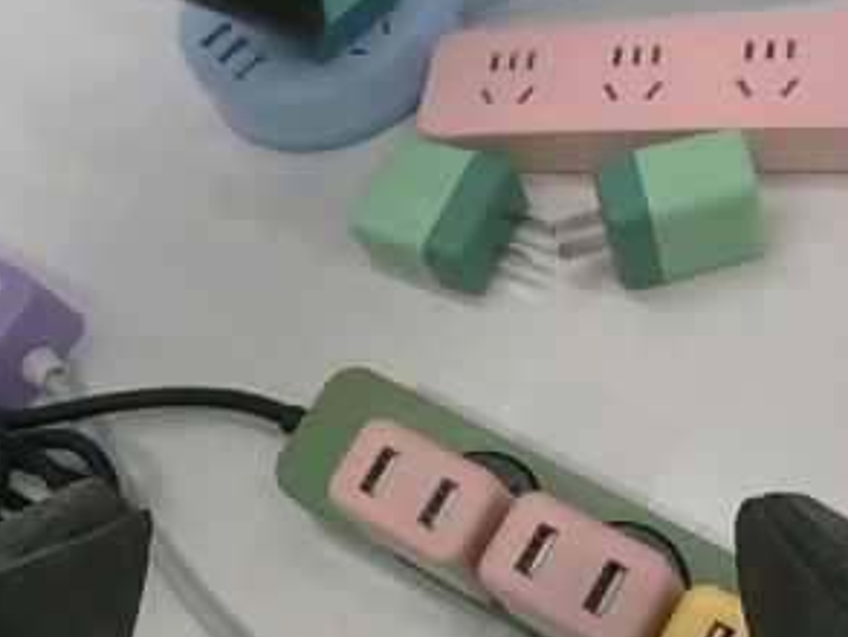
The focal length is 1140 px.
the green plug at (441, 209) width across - 0.05 meters
